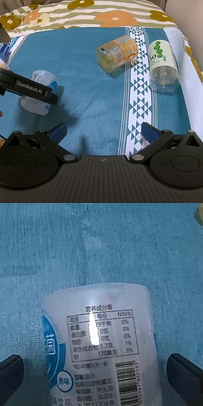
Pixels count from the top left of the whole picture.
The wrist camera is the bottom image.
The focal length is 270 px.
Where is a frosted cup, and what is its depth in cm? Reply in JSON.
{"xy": [100, 357], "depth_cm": 11.5}
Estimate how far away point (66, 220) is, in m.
0.20
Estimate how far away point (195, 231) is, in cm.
21.1
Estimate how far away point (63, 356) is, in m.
0.12
